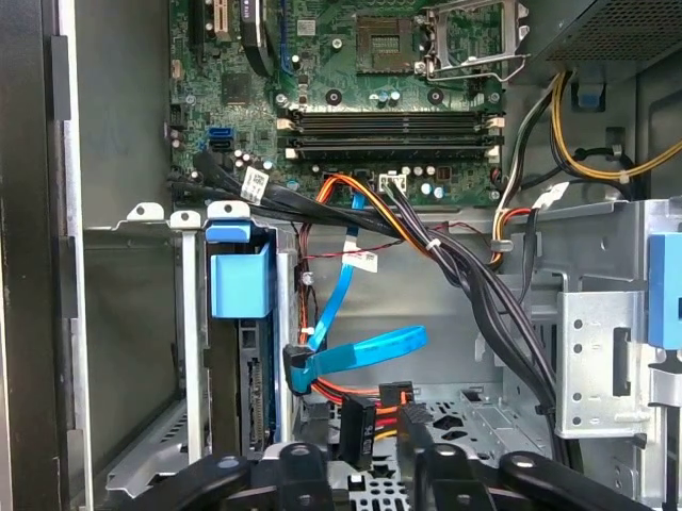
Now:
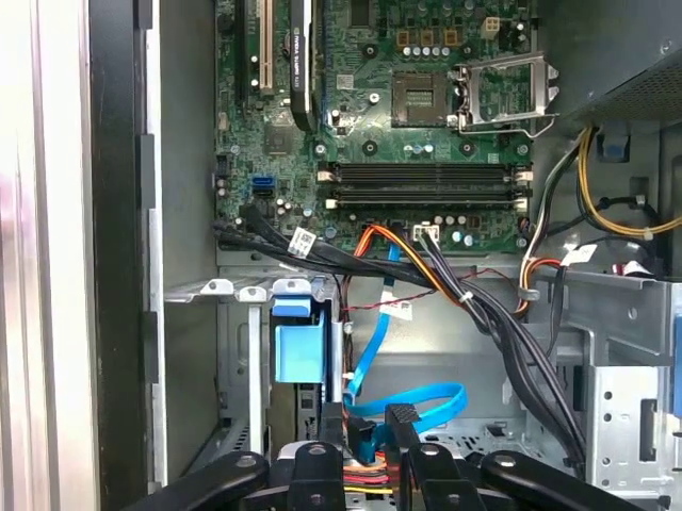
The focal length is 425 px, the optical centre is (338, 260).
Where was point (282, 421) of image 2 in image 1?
[223, 363]
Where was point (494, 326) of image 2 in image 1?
[464, 275]
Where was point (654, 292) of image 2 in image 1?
[627, 215]
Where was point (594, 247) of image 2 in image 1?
[566, 184]
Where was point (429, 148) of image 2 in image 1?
[396, 96]
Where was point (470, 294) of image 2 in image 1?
[438, 241]
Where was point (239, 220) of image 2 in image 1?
[195, 174]
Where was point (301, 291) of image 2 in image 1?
[239, 215]
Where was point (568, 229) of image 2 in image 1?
[543, 182]
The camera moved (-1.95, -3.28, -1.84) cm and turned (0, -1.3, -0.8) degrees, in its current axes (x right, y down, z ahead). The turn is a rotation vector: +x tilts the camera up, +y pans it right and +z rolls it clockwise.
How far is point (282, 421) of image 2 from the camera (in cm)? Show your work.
In image 1: (223, 363)
Lens distortion: small
Without the rotation = (223, 363) rotated by (0, 1.3, 0.8) degrees = (232, 361)
Parallax in y = 361 − 421 = -60 px
Pixels from centre = 361 − 260 = 101 px
Depth = (focal length × move down − pixels from centre × move ahead) ÷ parallax = (425 × (-3.28) − 101 × (-1.84)) ÷ (-60) = (-1394 − (-185.84)) ÷ (-60) = -1208.16 ÷ (-60) = 20.1 cm
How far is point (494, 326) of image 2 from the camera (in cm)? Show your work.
In image 1: (464, 275)
Lens distortion: small
Without the rotation = (464, 275) rotated by (0, 1.3, 0.8) degrees = (474, 277)
Parallax in y = 277 − 326 = -49 px
Pixels from centre = 277 − 260 = 17 px
Depth = (focal length × move down − pixels from centre × move ahead) ÷ parallax = (425 × (-3.28) − 17 × (-1.84)) ÷ (-49) = (-1394 − (-31.28)) ÷ (-49) = -1362.72 ÷ (-49) = 27.8 cm
